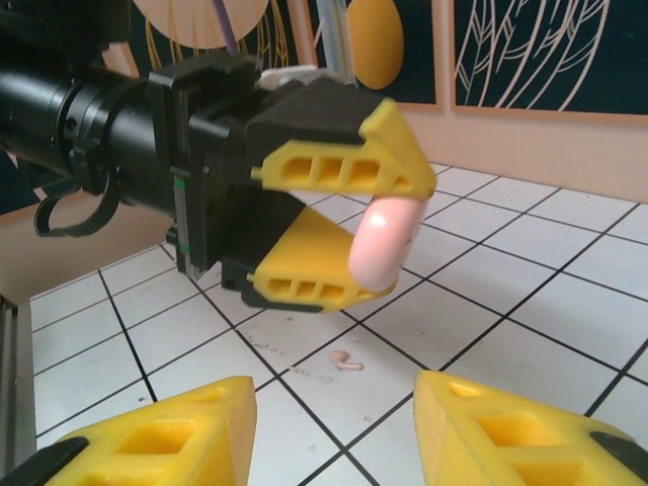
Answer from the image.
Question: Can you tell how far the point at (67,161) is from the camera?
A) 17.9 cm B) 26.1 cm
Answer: A

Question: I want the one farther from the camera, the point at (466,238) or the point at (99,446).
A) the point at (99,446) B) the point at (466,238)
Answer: B

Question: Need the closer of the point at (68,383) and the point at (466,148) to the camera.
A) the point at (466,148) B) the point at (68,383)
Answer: B

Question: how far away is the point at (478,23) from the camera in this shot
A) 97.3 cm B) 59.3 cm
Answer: B

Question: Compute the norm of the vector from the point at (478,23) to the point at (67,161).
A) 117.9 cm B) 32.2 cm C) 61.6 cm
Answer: C

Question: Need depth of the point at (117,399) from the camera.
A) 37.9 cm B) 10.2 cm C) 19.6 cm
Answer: A

